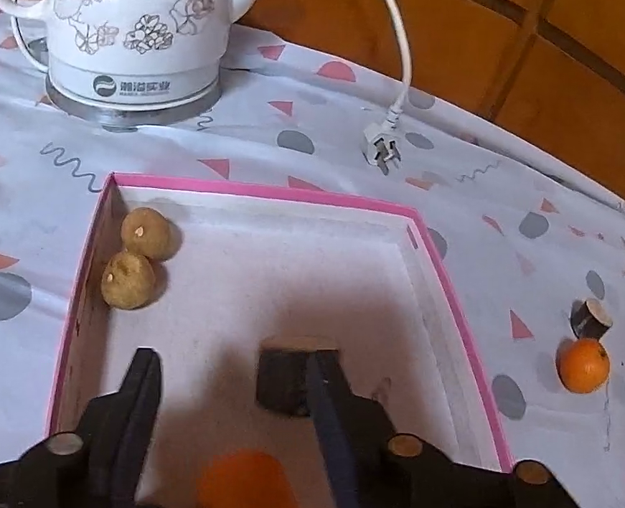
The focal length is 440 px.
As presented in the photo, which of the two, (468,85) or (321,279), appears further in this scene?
(468,85)

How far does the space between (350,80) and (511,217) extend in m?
0.198

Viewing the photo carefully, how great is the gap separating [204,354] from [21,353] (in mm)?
86

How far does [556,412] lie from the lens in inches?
9.69

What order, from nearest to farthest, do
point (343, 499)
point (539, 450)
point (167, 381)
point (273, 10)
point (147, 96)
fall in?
point (343, 499) < point (167, 381) < point (539, 450) < point (147, 96) < point (273, 10)

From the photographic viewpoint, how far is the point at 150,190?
228 mm

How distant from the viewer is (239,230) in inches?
9.94

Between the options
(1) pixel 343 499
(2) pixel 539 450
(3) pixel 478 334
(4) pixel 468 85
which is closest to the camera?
(1) pixel 343 499

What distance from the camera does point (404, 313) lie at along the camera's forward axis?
0.826 feet

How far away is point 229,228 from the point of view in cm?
25.1

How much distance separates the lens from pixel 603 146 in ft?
1.510

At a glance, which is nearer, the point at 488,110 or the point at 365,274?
the point at 365,274

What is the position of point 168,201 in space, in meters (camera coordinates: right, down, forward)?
(-0.079, -0.029, 0.235)

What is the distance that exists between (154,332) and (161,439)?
53 millimetres

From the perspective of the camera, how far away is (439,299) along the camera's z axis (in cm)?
24.0

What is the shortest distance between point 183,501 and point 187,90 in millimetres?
281

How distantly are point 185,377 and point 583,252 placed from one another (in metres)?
0.385

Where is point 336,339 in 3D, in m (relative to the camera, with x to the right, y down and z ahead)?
(0.013, 0.043, 0.225)

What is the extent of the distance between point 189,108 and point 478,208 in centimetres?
24.6

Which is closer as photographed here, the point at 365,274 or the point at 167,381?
the point at 167,381

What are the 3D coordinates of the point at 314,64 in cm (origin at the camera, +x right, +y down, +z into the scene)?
(0.7, -18.2, 40.0)

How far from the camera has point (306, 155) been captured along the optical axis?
308 millimetres

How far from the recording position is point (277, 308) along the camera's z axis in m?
0.226
